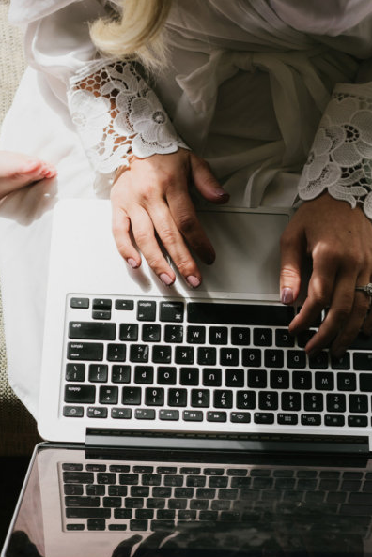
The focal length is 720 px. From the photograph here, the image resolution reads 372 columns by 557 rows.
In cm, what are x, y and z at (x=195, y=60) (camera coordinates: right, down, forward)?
(1, -29, 95)

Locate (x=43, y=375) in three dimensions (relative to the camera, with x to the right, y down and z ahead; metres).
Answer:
(-0.17, 0.12, 0.86)

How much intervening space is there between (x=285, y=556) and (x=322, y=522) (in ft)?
0.18

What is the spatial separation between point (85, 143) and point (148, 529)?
49 cm

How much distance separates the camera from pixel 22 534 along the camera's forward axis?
0.70 meters

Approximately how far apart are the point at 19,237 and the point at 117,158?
184 mm

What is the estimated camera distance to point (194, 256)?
0.91 metres

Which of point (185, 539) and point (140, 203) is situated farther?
point (140, 203)

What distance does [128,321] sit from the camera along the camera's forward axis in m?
0.88

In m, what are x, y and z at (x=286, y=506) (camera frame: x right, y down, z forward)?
(0.10, 0.24, 0.75)

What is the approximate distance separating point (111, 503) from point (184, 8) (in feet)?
1.89

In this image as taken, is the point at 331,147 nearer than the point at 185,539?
No

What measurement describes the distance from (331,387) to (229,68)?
17.0 inches

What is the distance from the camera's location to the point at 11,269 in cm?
98

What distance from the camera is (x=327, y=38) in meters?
0.93

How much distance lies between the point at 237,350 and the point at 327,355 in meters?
0.11

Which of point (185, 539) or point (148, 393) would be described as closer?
point (185, 539)

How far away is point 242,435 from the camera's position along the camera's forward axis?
2.80ft

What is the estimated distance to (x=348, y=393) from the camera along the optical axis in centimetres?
87

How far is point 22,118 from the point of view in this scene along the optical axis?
3.48ft

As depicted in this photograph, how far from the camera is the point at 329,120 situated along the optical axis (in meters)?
0.90
